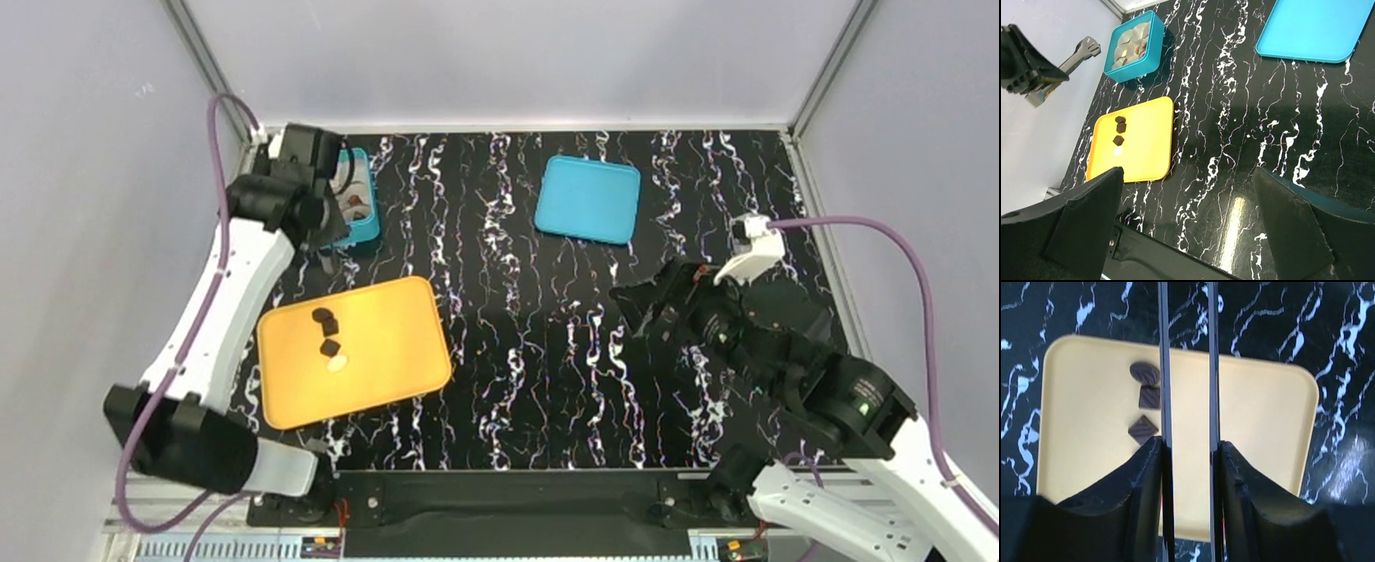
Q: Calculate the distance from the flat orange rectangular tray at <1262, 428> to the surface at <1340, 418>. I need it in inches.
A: 3.7 inches
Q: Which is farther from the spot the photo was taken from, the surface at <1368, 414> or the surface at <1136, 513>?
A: The surface at <1368, 414>
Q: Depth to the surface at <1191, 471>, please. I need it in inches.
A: 15.1 inches
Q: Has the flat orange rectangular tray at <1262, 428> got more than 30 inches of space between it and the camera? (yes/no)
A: No
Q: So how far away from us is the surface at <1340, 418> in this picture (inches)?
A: 14.4 inches
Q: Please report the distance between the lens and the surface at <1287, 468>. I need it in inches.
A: 14.9 inches
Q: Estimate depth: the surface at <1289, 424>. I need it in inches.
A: 14.4 inches
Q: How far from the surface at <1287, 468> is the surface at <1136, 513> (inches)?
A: 13.1 inches
